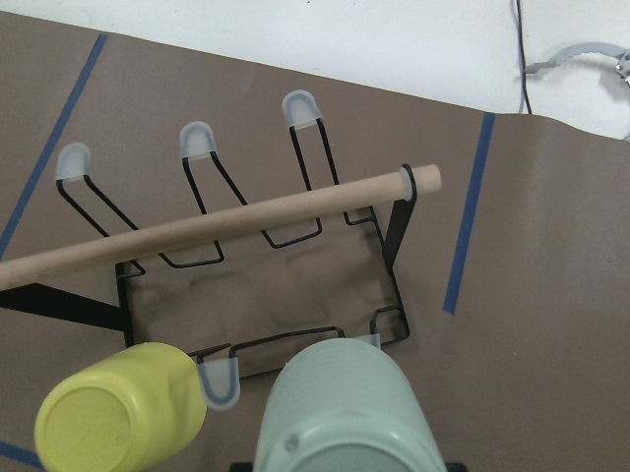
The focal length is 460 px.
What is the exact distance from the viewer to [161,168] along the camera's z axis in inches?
17.14

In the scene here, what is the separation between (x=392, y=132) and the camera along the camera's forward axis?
1.412 ft

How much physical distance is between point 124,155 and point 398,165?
0.858ft

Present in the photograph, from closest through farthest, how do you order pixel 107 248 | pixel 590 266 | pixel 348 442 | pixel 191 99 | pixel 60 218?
1. pixel 348 442
2. pixel 107 248
3. pixel 590 266
4. pixel 60 218
5. pixel 191 99

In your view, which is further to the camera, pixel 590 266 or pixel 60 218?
pixel 60 218

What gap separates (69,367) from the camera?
1.276 feet

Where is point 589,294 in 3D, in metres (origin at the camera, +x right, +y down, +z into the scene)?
(0.227, 0.046, 0.378)

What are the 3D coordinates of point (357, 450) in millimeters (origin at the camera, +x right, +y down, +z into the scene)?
(12, 62, 134)

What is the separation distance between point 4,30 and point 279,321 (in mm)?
439

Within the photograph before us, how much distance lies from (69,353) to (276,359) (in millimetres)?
179

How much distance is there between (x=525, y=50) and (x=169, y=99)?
16.45 inches

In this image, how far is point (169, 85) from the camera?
1.513 ft

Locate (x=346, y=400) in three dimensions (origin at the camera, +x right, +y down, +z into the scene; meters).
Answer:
(0.010, 0.053, 0.149)

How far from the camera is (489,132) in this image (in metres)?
0.42

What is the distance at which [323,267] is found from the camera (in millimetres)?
398

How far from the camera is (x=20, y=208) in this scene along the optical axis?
0.43 m

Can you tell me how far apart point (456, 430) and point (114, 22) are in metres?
0.60

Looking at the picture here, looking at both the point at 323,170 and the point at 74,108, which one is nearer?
the point at 323,170

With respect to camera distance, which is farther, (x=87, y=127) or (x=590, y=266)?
(x=87, y=127)

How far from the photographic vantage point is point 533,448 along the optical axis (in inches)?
13.77

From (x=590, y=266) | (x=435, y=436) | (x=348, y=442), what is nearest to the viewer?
(x=348, y=442)

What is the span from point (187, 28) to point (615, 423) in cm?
61.0

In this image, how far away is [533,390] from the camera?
0.36m
